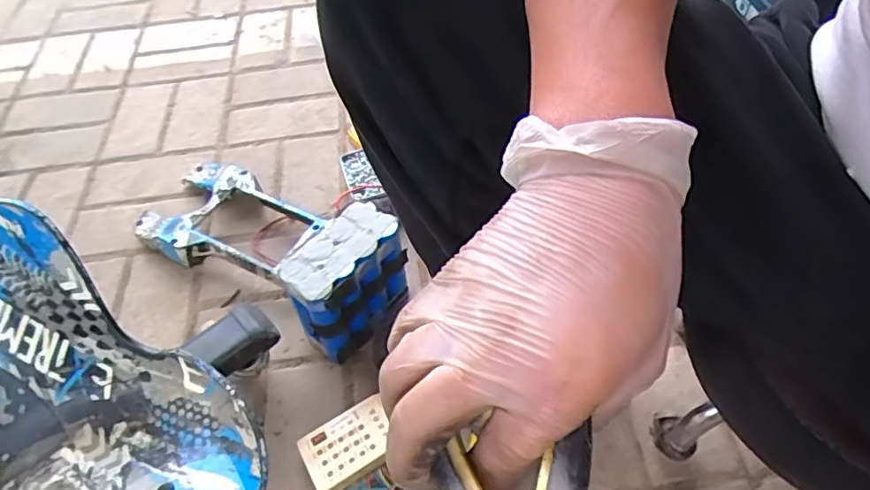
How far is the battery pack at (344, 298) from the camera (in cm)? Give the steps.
Endpoints: (396, 219), (303, 328)
Real span ≈ 16.3 cm
Span in the image = sqrt((396 - 303)^2 + (328 - 219)^2) = 143 px
Focal length ≈ 580 px
Distance from the camera = focal length * real span / span in the image = 580 * 16.3 / 143 = 66.1 cm
